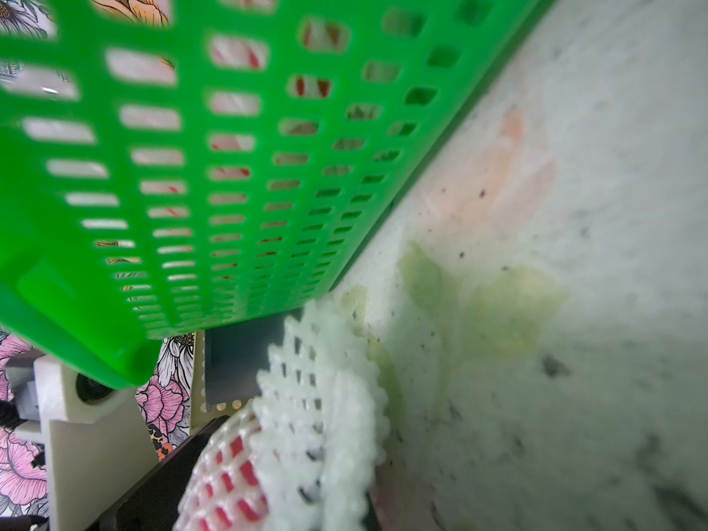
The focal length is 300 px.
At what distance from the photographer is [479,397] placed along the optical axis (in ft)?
0.24

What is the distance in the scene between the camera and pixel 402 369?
3.94 inches

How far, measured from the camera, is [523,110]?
65 mm

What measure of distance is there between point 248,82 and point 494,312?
0.214ft

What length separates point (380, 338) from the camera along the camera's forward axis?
0.11m

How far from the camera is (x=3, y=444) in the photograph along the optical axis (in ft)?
1.53

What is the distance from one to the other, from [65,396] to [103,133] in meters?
0.14

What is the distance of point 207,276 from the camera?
0.09m

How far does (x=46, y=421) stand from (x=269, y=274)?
0.390ft

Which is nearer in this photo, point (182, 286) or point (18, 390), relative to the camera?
point (182, 286)

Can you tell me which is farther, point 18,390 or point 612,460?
point 18,390

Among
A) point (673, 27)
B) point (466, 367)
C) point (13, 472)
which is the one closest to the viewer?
point (673, 27)

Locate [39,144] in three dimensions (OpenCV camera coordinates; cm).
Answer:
(-4.6, -1.7, 4.0)

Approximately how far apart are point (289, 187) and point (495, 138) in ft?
0.15

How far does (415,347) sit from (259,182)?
0.213 ft

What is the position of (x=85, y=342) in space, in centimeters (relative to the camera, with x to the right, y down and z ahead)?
(-7.6, 2.0, 7.7)

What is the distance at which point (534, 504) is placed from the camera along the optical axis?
0.199 ft

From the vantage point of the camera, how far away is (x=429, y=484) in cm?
8.7

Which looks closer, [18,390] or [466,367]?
[466,367]

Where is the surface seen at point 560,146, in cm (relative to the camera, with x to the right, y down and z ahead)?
(3.7, -2.0, 5.8)

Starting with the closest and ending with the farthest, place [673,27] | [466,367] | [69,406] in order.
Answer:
1. [673,27]
2. [466,367]
3. [69,406]

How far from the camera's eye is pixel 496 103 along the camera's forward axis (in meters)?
0.07
